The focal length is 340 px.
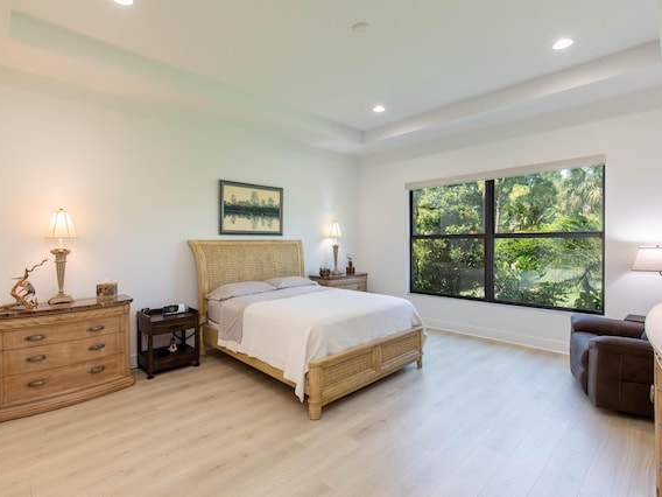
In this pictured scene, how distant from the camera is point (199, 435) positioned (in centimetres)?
235

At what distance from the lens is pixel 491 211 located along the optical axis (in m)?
4.65

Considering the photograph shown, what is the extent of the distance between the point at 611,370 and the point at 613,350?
0.50ft

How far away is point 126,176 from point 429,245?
13.6ft

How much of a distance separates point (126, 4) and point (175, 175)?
5.88 ft

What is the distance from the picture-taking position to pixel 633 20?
8.52 feet

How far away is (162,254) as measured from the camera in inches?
149

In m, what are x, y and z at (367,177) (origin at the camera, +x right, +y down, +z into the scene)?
(0.64, -1.24, 5.98)

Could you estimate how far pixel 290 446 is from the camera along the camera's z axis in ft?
7.34

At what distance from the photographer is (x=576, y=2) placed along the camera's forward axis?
240 cm

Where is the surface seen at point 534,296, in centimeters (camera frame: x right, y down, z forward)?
(258, 61, 435)

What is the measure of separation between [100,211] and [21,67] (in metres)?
1.31

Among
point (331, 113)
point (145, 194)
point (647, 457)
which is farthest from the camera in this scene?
point (331, 113)

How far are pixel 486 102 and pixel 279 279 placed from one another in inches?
127

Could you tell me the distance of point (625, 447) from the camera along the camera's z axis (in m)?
2.21

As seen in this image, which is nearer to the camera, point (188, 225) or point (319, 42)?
point (319, 42)

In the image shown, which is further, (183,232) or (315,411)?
(183,232)

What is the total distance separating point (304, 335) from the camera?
2655mm

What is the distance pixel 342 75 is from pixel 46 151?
2843 millimetres

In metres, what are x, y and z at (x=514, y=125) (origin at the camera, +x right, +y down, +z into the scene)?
(2.29, -1.54, 4.28)

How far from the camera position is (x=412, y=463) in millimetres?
2064

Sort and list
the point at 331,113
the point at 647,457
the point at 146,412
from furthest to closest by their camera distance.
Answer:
the point at 331,113, the point at 146,412, the point at 647,457

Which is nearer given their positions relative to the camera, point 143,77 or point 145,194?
point 143,77
